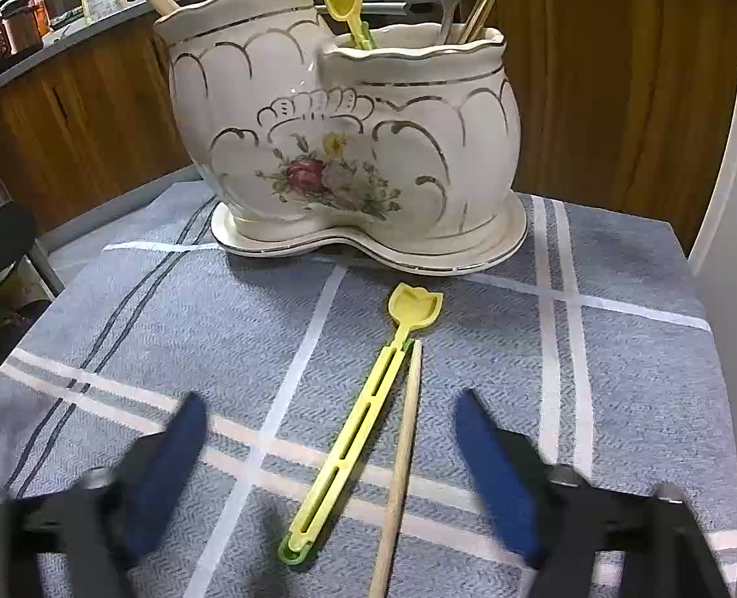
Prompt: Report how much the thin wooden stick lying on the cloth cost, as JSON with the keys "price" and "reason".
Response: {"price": null, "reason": "The price of the stick can't be told from the photo."}

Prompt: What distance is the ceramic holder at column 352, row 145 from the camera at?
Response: Approximately 156 millimetres.

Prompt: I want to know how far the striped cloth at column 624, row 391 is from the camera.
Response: About 148 millimetres from the camera.

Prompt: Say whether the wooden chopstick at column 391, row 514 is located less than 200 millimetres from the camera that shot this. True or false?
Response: True.

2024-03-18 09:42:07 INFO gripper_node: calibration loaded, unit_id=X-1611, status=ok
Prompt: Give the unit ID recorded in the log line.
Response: X-1611

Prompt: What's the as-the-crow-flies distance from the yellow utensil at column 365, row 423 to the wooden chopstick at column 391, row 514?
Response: ~37 millimetres

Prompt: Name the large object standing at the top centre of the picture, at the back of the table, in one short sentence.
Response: It is a cream ceramic utensil holder with a floral design.

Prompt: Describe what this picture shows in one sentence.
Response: A yellow plastic utensil with a tulip-shaped end and a thin wooden stick lie on a blue-grey striped cloth in front of a floral ceramic holder, with dark gripper fingers blurred in the foreground.

